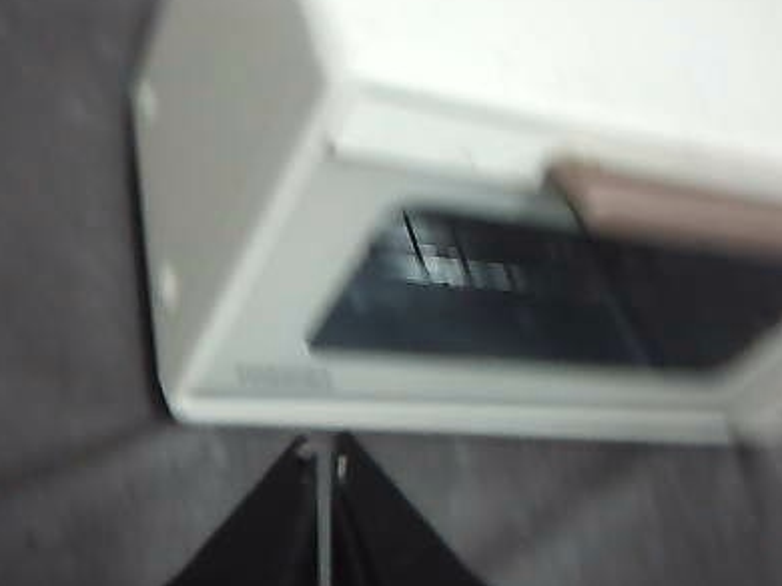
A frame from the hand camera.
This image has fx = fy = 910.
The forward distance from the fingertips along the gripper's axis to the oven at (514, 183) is 169 mm.
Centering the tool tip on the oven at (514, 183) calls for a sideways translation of 61 mm to the right.
